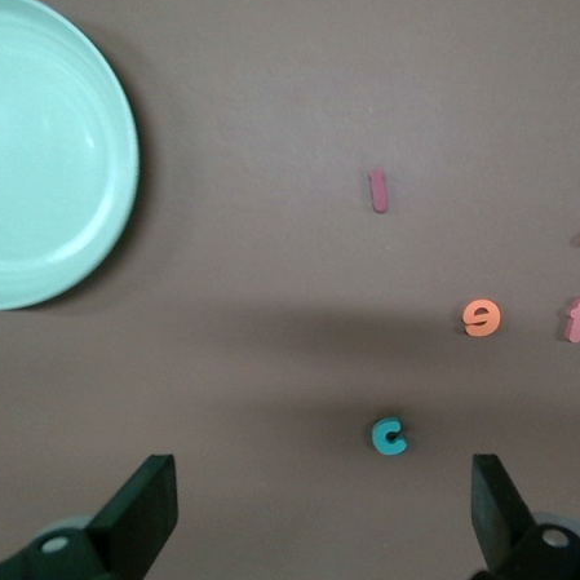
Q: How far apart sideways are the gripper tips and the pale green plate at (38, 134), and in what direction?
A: From here, 0.198 m to the left.
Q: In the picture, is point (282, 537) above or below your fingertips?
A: Point (282, 537) appears below the fingertips in the picture.
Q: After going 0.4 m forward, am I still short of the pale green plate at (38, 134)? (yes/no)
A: no
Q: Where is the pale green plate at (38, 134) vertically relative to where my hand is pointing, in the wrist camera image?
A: Go 0.139 m up.
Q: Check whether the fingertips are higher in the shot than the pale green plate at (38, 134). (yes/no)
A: No.
